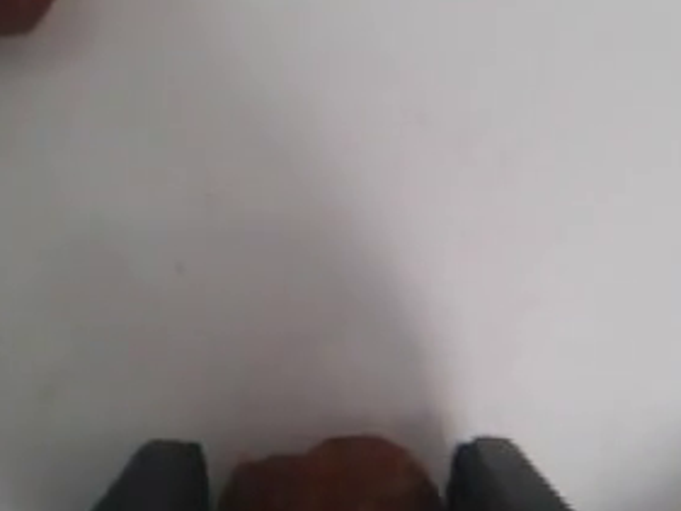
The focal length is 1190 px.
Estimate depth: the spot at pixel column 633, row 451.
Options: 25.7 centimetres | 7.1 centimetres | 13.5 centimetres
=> 13.5 centimetres
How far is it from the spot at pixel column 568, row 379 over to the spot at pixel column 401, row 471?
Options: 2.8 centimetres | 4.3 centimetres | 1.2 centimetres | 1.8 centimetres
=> 2.8 centimetres
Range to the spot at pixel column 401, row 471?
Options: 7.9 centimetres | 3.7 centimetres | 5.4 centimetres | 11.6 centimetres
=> 11.6 centimetres
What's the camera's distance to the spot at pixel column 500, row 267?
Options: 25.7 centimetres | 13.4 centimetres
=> 13.4 centimetres
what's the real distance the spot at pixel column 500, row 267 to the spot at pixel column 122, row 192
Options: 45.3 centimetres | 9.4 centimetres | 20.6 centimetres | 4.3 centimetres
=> 4.3 centimetres
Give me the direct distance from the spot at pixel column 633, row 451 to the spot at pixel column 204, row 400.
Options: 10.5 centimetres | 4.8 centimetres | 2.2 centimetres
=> 4.8 centimetres
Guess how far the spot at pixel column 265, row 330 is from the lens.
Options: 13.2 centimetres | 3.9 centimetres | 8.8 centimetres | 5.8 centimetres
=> 13.2 centimetres
